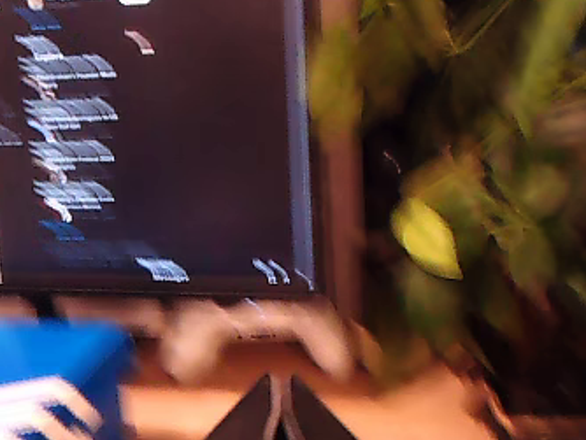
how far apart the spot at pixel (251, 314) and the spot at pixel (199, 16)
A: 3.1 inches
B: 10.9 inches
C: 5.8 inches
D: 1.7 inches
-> B
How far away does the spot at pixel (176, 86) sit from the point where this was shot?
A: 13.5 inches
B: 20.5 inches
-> B
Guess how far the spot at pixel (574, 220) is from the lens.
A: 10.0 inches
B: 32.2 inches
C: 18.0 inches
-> C
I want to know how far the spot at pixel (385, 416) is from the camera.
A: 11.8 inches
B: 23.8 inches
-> B
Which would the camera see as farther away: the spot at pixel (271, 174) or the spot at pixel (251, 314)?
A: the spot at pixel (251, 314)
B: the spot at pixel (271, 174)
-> A
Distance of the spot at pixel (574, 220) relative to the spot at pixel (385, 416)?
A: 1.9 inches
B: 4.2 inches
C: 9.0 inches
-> C
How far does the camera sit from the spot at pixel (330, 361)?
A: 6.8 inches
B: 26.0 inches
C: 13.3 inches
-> B
